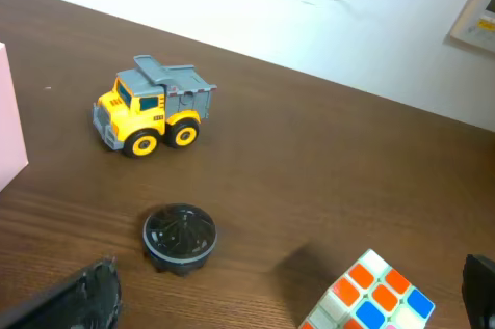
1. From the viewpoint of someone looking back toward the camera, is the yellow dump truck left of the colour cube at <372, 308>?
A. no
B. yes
A
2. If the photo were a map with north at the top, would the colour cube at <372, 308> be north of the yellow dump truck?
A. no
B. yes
A
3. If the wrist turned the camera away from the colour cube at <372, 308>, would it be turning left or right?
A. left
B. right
A
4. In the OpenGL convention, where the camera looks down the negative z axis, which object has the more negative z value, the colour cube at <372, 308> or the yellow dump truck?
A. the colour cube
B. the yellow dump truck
B
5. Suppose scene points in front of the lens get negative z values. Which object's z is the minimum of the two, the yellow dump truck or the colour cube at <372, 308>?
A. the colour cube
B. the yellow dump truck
B
